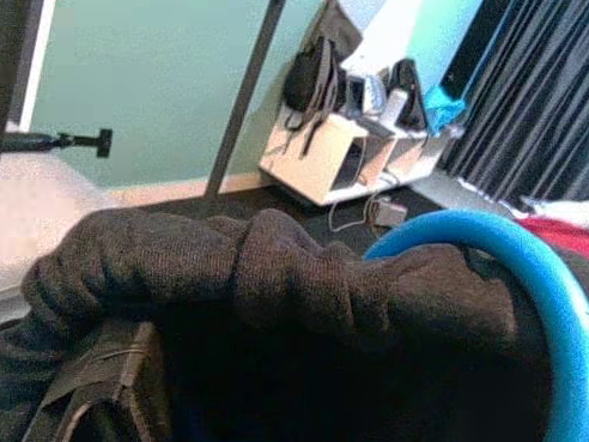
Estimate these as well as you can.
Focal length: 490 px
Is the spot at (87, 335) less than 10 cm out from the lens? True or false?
true
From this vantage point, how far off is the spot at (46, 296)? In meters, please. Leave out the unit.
0.077
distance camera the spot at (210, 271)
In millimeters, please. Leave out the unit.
72
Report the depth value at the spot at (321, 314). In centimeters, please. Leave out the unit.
6.9
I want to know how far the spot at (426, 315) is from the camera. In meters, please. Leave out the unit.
0.065
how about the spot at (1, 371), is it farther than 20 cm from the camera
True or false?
false
